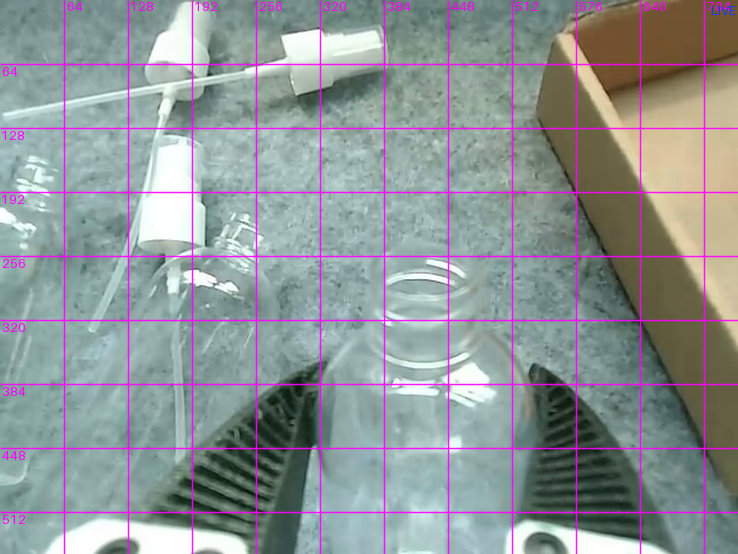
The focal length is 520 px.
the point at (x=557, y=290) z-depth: 18.4 cm.
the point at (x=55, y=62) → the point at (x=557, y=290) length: 24.0 cm.
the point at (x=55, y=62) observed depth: 23.7 cm.
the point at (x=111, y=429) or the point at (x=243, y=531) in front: The point at (x=243, y=531).
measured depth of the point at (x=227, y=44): 23.4 cm.
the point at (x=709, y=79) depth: 20.9 cm.
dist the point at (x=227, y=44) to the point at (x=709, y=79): 20.4 cm.
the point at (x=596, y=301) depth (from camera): 18.2 cm.
